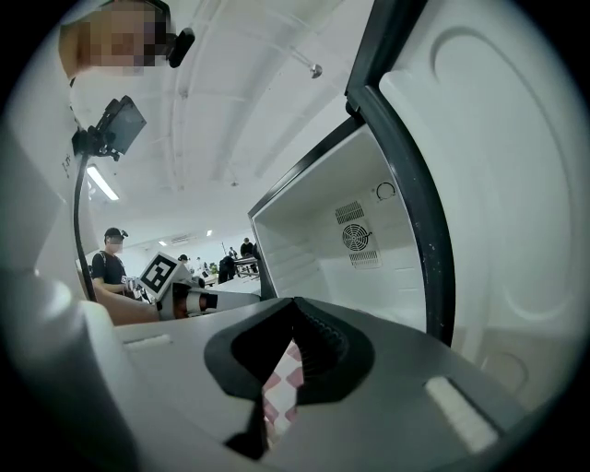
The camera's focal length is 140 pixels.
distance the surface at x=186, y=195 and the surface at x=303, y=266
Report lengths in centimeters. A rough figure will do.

approx. 472 cm

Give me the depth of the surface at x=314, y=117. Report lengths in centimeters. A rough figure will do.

approx. 270 cm

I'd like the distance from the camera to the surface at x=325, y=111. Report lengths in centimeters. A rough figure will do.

approx. 255 cm

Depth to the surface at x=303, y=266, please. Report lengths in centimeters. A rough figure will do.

approx. 50 cm

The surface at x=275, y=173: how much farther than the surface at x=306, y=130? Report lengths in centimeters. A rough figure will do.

approx. 132 cm

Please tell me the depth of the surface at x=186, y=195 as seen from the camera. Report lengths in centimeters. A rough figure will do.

approx. 357 cm

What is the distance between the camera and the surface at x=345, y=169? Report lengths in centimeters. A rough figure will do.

approx. 24 cm

